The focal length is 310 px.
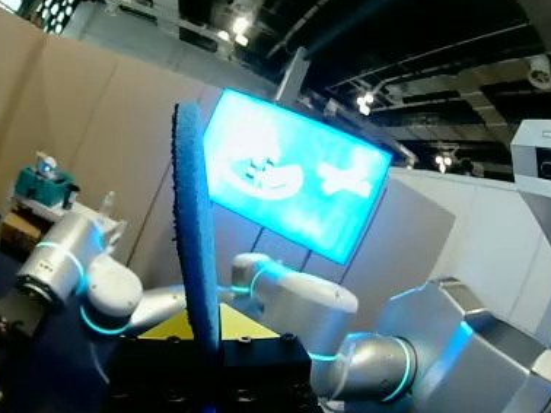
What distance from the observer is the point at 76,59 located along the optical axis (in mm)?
1959

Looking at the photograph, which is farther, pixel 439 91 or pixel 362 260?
pixel 439 91

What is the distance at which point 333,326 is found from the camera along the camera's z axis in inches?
14.24

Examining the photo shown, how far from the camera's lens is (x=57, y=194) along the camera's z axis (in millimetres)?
1553

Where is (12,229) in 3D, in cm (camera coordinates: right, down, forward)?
(-158.4, 17.7, 137.8)

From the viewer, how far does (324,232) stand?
1.65 meters

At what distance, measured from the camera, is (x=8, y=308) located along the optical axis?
0.28 metres

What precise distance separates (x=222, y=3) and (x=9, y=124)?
17.119 feet

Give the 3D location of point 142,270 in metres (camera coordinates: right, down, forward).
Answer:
(-1.019, 0.516, 2.207)

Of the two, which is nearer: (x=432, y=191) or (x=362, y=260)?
(x=362, y=260)

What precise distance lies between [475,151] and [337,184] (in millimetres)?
7485

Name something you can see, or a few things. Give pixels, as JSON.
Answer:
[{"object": "insole", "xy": [194, 253]}]

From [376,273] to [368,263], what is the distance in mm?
128

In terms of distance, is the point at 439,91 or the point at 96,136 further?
the point at 439,91

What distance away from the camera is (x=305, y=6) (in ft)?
16.00

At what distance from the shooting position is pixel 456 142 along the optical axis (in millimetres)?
7083

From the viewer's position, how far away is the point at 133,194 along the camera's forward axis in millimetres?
2156

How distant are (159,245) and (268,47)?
20.356 ft
